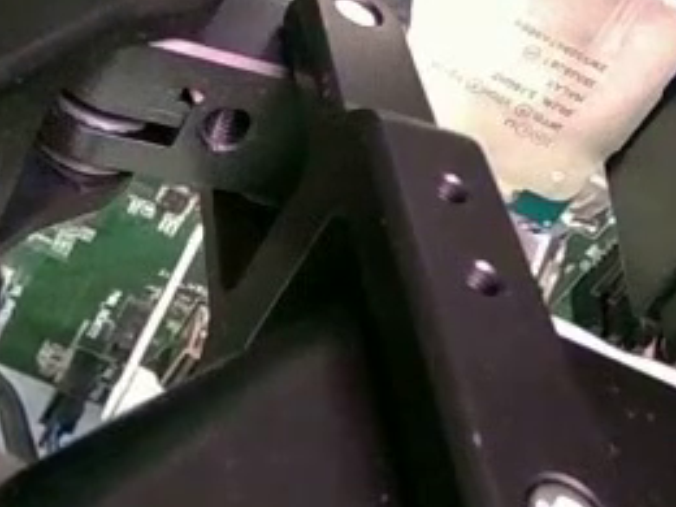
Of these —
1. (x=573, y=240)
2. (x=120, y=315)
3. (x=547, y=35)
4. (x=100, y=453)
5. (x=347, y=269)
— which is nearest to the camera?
(x=100, y=453)

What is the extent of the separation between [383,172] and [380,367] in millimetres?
17

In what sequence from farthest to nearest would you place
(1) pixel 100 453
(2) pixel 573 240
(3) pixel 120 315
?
(3) pixel 120 315, (2) pixel 573 240, (1) pixel 100 453

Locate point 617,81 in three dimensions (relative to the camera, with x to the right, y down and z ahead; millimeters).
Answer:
(42, -25, 149)

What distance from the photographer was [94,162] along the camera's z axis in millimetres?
108

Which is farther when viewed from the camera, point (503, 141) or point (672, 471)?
point (503, 141)

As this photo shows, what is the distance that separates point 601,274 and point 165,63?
0.399 ft

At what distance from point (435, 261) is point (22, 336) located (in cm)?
17.5

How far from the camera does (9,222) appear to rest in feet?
0.340

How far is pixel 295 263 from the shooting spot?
0.098m

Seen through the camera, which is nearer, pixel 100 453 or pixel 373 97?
pixel 100 453

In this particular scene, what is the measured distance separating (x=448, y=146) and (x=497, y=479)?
0.034 metres

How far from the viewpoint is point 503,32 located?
14.5 cm

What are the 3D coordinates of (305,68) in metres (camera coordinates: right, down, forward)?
(-0.003, -0.019, 0.107)

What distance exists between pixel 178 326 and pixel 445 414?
16.3 centimetres

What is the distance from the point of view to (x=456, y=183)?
0.088m

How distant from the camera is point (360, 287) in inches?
3.39

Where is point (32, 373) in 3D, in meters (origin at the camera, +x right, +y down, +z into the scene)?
(-0.067, 0.026, 0.243)

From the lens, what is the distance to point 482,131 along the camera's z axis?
0.512 ft

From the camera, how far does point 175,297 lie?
0.223 metres

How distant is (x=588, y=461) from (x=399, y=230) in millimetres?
22

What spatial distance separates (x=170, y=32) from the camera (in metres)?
0.104

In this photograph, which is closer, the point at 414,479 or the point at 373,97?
the point at 414,479
